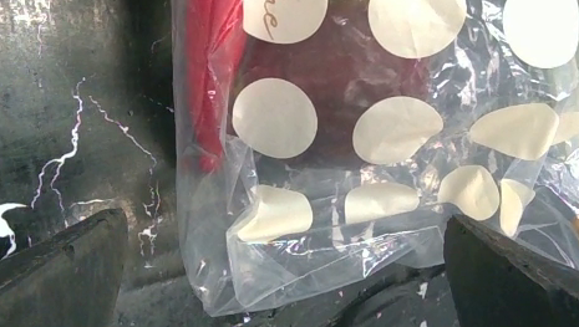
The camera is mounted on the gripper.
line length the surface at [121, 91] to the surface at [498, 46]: 0.13 meters
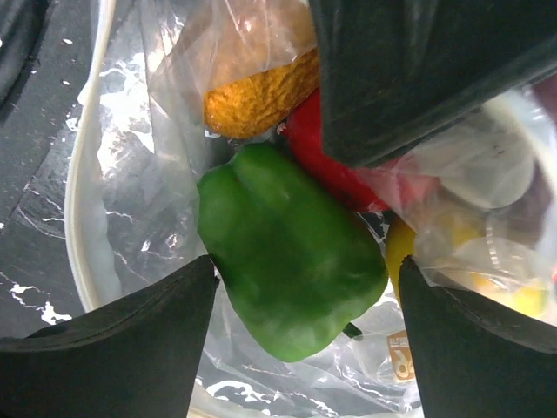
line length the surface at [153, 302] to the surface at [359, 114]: 0.07 meters
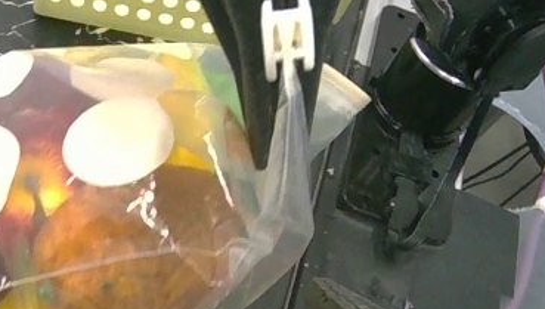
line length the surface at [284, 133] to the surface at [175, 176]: 0.03 meters
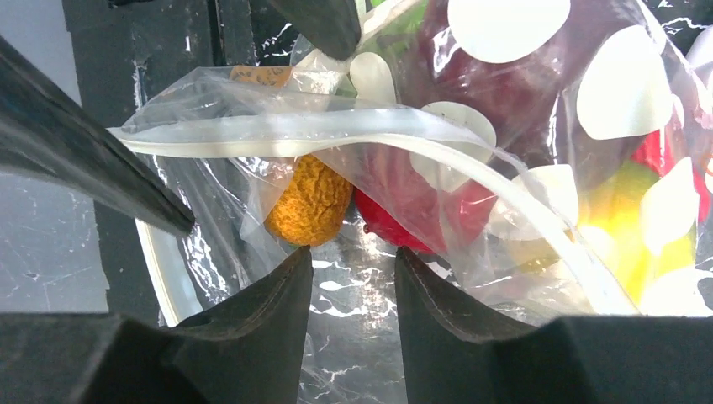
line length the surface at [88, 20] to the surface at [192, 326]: 0.32 meters
